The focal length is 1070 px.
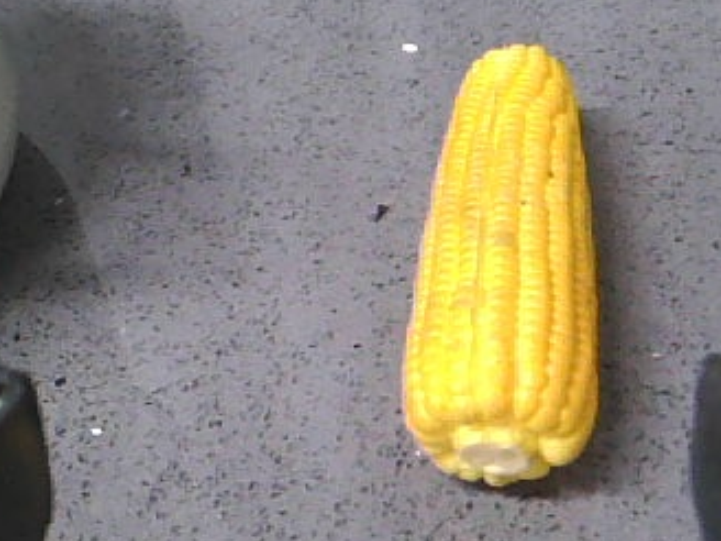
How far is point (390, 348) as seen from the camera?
0.34m

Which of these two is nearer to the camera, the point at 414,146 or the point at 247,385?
the point at 247,385

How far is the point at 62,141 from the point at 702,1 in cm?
26.9

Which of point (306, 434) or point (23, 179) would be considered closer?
point (306, 434)

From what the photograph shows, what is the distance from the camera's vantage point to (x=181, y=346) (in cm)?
35.1

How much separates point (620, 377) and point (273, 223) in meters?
0.13

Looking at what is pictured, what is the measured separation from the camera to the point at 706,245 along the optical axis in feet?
1.15

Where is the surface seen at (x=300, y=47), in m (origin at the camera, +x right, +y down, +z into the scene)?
(-0.026, -0.095, 0.454)

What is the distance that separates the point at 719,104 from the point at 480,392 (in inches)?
7.31

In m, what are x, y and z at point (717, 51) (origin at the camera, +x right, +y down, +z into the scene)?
(0.140, -0.086, 0.416)

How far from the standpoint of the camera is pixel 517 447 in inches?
10.88

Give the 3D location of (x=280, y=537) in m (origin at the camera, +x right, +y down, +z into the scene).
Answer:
(-0.022, 0.071, 0.302)

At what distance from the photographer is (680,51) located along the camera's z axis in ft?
1.38

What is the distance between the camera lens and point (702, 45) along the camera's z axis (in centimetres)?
42.1

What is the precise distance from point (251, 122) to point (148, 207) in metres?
0.06

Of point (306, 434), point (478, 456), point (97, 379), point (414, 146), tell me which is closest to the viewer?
point (478, 456)

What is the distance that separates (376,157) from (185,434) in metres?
0.13

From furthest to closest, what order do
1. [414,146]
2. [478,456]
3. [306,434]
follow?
[414,146]
[306,434]
[478,456]

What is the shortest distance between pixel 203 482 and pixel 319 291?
0.246 ft

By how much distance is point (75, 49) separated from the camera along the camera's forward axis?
474mm

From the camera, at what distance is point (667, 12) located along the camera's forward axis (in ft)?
1.44

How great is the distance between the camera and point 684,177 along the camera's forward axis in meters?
0.37
